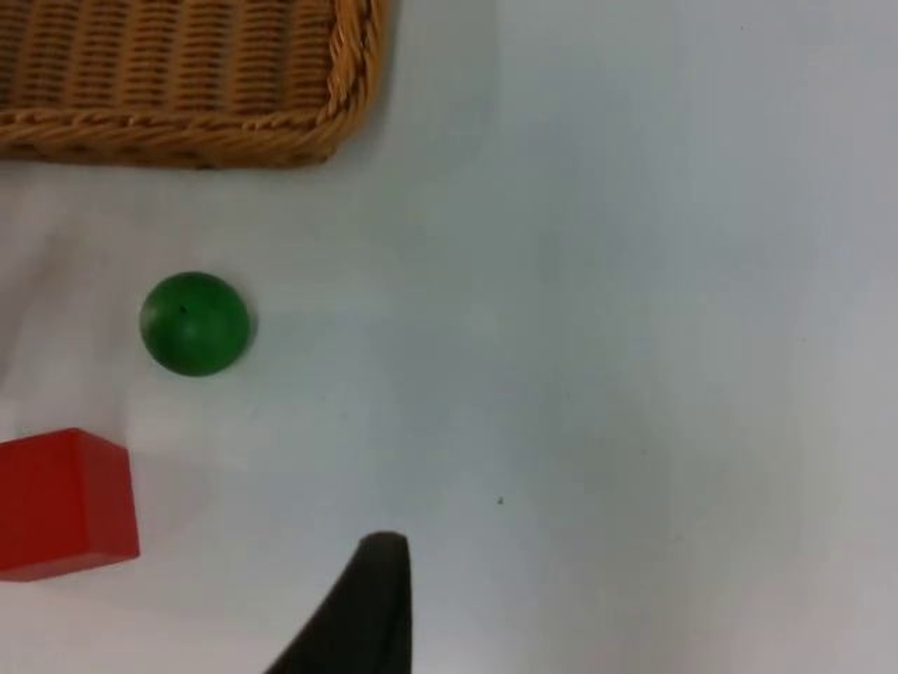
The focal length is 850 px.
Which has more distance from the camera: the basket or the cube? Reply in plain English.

Between the basket and the cube, the one that lies farther from the camera is the basket.

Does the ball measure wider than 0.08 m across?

No.

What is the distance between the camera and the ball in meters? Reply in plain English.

From the viewpoint of this photo, the ball is 0.350 m away.

